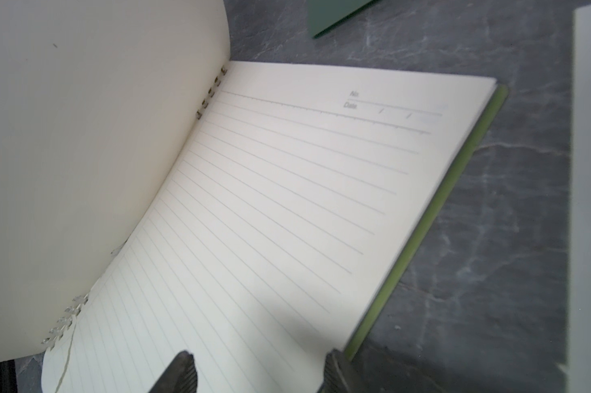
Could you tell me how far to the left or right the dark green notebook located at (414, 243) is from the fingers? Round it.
Right by 2 in
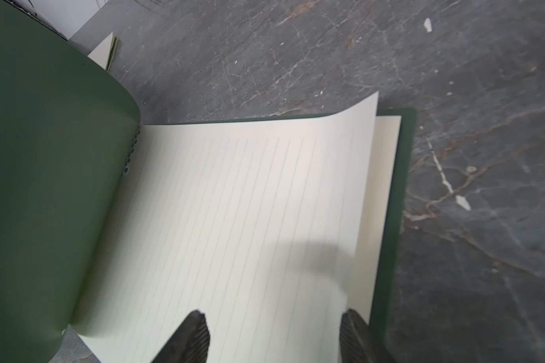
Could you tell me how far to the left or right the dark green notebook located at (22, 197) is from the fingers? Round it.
Left by 6 in
